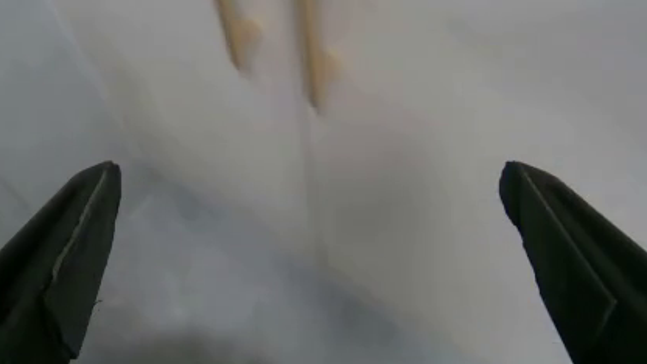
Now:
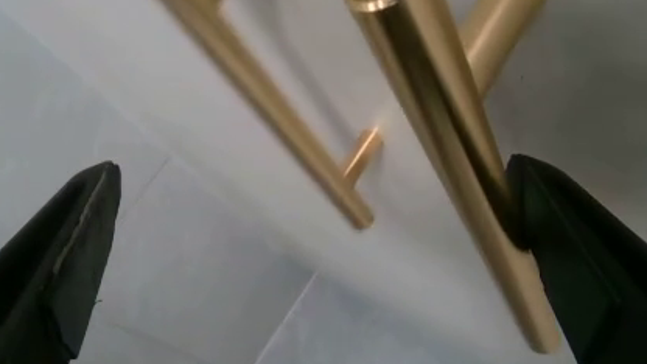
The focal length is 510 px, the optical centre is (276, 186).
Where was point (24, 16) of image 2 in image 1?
out of view
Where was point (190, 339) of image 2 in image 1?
hidden
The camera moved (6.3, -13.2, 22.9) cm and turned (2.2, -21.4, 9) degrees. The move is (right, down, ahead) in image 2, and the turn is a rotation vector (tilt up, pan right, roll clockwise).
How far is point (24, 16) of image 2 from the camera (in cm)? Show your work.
Match in image 1: out of view, so can't triangulate
Depth ≈ 43.8 cm
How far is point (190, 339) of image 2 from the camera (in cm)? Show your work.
Match in image 1: hidden, so can't triangulate
Depth ≈ 72.4 cm
